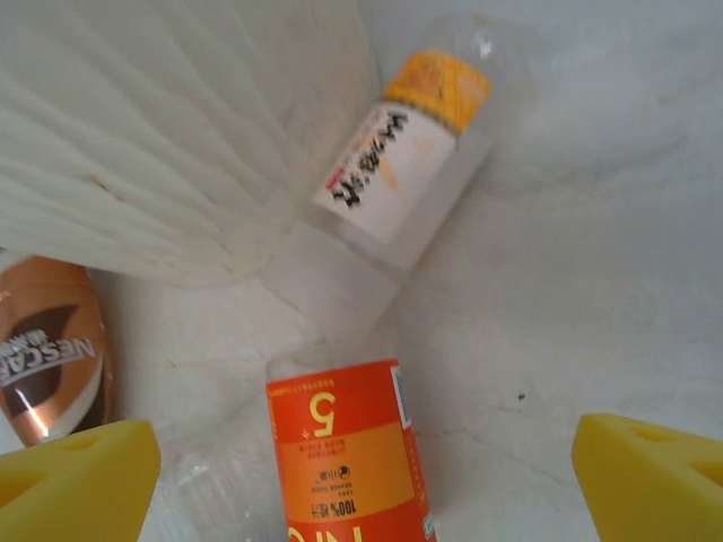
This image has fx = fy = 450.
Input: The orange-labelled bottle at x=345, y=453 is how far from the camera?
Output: 16.1 cm.
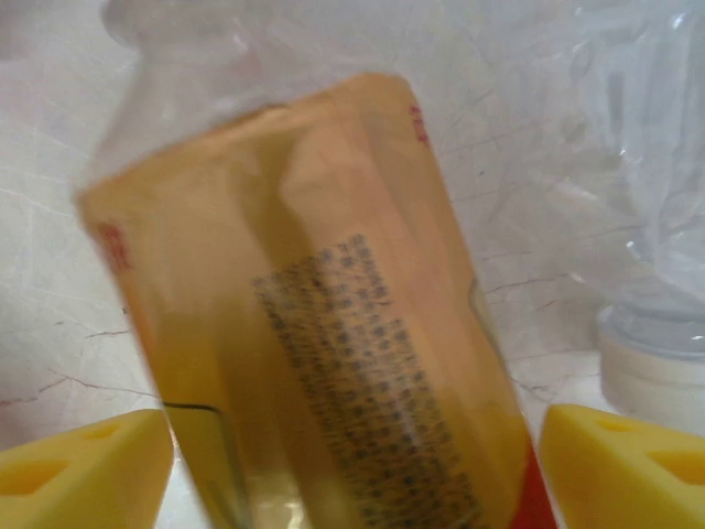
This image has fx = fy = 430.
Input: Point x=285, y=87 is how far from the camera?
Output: 11.2 cm.
